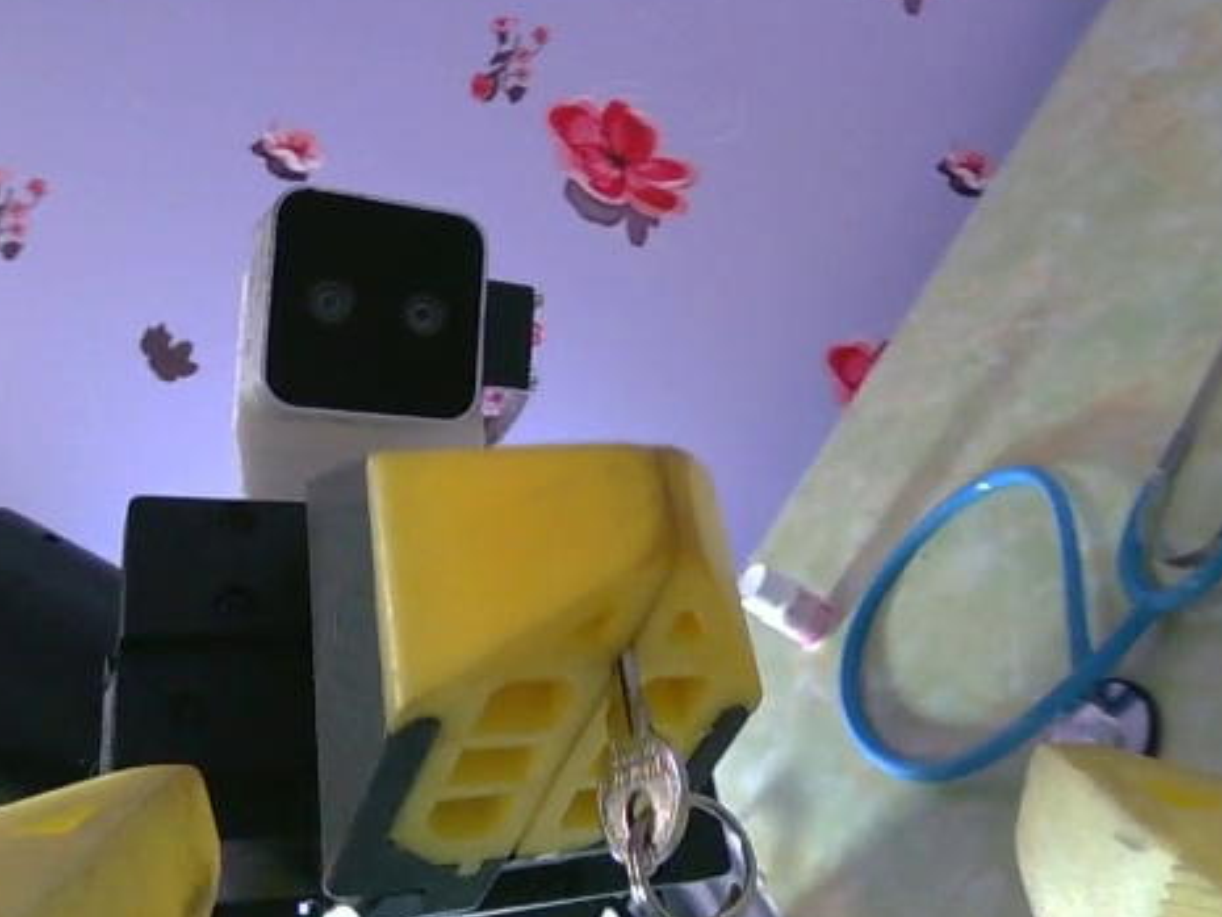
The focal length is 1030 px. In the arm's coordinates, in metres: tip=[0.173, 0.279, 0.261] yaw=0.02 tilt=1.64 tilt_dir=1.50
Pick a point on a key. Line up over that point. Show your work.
Key: at (639, 784)
Going straight down, the gripper lands: below the picture
Error right in the picture ~ -0.010 m
Error up in the picture ~ 0.020 m
Picture right, in the arm's axes = (cos(yaw), sin(yaw)) = (cos(0.02), sin(0.02)) = (1.000, 0.020)
Picture up, in the arm's axes = (-sin(yaw), cos(yaw)) = (-0.020, 1.000)
Move = error right * picture right + error up * picture up = -0.010 * (1.000, 0.020) + 0.020 * (-0.020, 1.000) = (-0.010, 0.020) m
New position = tip + move = (0.173, 0.279) + (-0.010, 0.020) = (0.163, 0.299) m
Distance to move = sqrt((-0.010)**2 + 0.020**2) = 0.022 m
Already lined up (within 0.02 m)? 0.022 >= 0.02, so no
